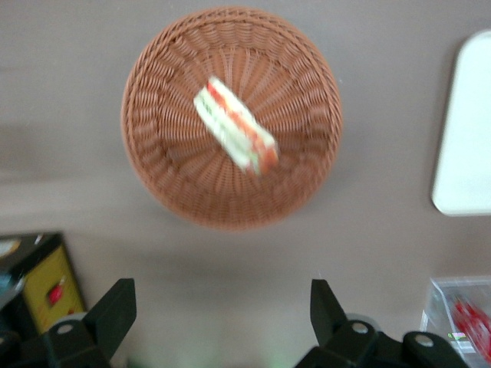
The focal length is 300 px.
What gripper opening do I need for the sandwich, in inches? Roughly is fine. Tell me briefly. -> The true width of the sandwich is 2 in.
